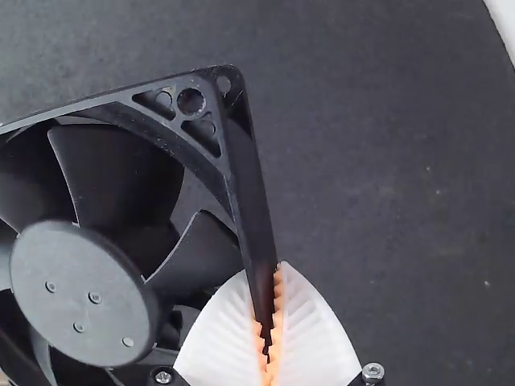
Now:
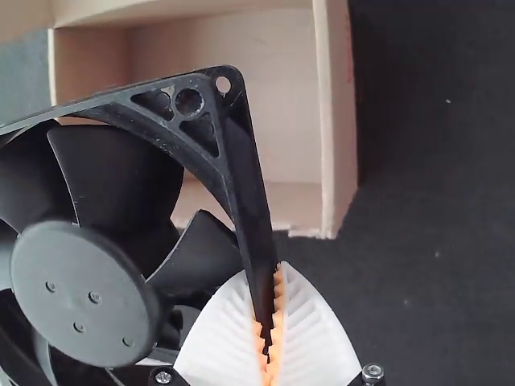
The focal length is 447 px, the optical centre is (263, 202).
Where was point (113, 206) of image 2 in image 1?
moved
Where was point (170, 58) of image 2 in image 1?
out of view
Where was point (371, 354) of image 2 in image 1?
out of view
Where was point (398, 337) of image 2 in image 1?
out of view
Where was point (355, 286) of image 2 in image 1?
out of view
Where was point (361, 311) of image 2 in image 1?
out of view
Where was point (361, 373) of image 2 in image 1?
on the gripper
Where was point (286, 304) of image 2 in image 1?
moved
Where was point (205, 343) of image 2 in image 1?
moved
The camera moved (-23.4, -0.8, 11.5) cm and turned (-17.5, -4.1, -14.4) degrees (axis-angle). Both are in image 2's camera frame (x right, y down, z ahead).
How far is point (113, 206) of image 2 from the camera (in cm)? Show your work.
In image 1: it moved, so can't triangulate
Depth: about 13.1 cm
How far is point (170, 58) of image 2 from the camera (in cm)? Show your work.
In image 1: out of view, so can't triangulate
Depth: about 30.7 cm
